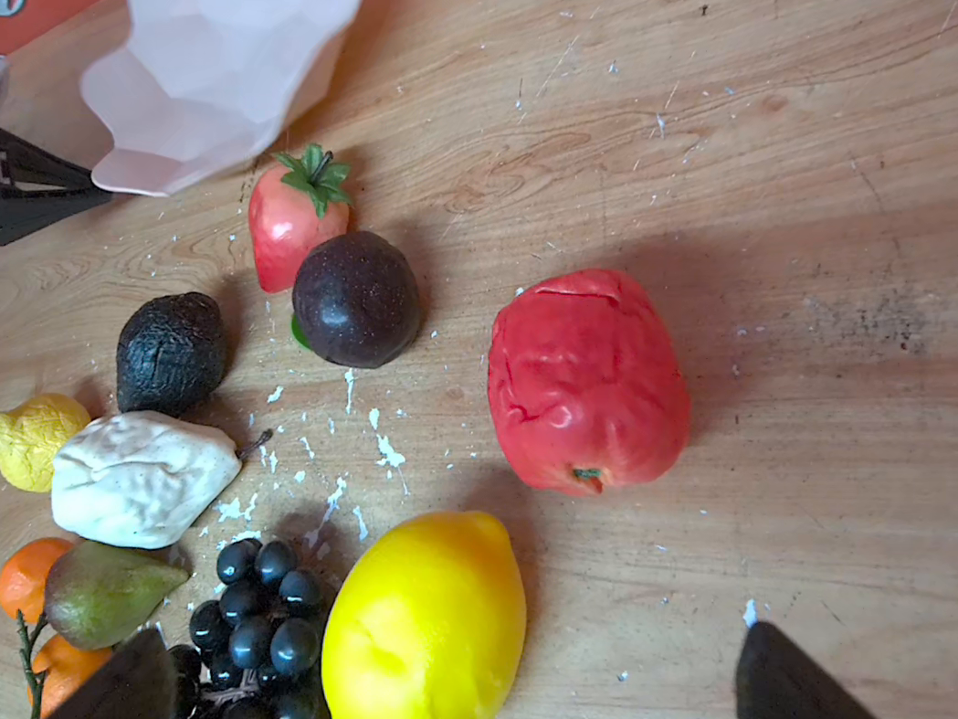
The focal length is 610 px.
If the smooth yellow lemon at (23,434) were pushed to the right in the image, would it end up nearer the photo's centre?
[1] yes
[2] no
1
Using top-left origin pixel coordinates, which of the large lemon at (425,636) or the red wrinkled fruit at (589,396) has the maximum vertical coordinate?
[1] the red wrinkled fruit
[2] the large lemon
2
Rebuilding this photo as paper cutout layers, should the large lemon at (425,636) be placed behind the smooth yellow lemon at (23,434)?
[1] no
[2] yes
1
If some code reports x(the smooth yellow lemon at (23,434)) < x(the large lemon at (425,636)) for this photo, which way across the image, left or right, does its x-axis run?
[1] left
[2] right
2
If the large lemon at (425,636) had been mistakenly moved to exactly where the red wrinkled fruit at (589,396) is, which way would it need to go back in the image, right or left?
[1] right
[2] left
2
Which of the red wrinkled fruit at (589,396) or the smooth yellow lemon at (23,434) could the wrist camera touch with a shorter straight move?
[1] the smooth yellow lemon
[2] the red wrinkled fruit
2
